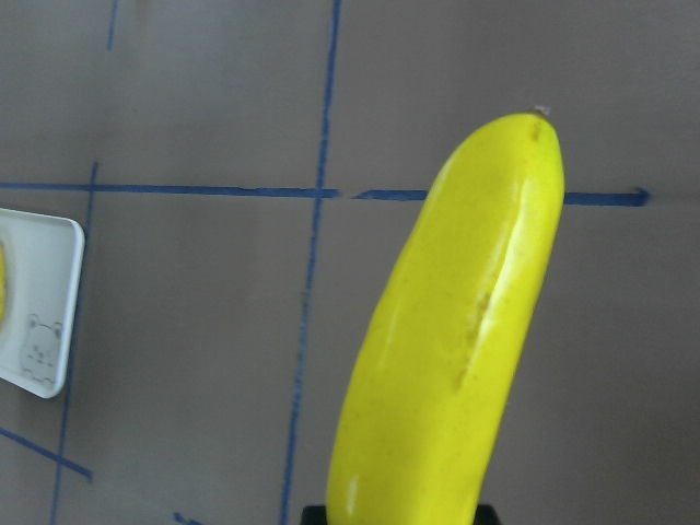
Which is closest to the camera between the surface at 200,393 and the surface at 417,256?
The surface at 417,256.
Could you estimate how far the surface at 92,293 is from the camera?
0.723 m.
Work out how far the surface at 311,114 is from the surface at 585,23.
0.279 m.
